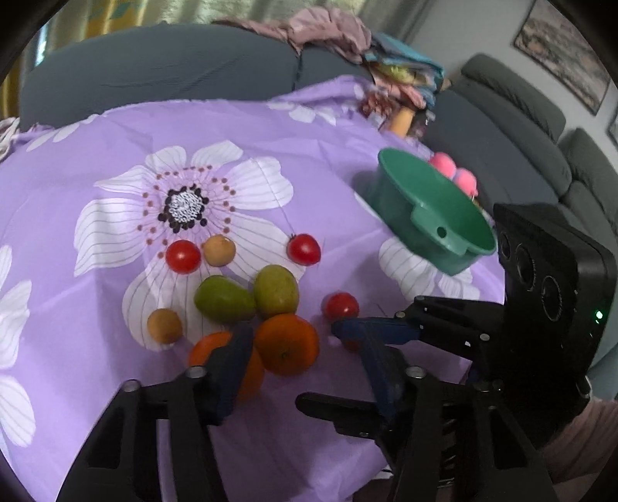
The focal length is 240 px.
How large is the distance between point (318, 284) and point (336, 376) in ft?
0.273

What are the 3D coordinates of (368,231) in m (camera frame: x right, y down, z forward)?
(0.064, -0.035, 0.244)

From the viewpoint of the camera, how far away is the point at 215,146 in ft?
0.863

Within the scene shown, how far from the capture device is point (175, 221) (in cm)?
18.8

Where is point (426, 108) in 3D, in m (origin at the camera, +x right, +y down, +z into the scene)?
(0.434, -0.573, 0.651)

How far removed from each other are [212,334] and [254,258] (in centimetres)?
9.2

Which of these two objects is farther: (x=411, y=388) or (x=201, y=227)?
(x=201, y=227)

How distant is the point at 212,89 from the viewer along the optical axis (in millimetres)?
413

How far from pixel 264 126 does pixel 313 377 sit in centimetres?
40.3

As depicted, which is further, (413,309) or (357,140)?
(357,140)

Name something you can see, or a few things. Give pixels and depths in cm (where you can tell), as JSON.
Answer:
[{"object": "purple cloth", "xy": [328, 155], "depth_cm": 35.9}, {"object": "green bowl", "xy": [437, 216]}]

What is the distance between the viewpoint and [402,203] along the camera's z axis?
22.1cm

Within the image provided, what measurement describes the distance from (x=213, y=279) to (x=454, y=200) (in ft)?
1.232

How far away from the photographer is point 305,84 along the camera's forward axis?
0.521 meters

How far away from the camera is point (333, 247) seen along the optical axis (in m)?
0.234

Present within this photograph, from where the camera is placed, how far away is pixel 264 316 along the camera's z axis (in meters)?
0.165

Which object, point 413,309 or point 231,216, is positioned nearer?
point 413,309

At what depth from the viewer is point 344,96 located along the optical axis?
0.559 meters
